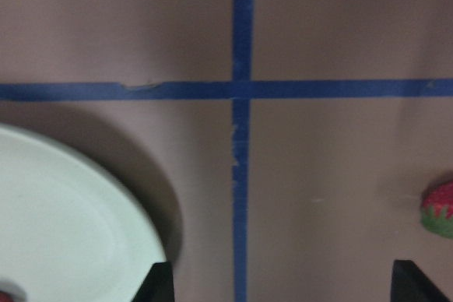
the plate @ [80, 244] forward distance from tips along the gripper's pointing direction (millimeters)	74
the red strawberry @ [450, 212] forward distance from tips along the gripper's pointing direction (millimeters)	53
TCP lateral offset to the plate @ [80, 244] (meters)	left by 0.128
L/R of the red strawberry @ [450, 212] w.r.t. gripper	right
